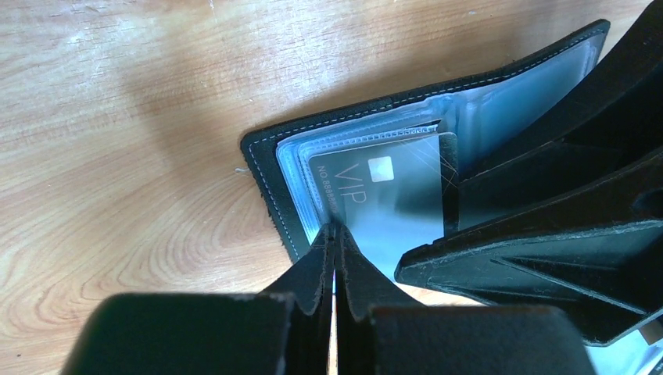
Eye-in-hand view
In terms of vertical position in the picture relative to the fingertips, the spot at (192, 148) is further up.
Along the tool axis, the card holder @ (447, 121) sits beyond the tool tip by 2 centimeters.
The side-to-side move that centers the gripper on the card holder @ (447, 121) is 4 centimeters right.
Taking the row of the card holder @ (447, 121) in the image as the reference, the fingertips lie below it.
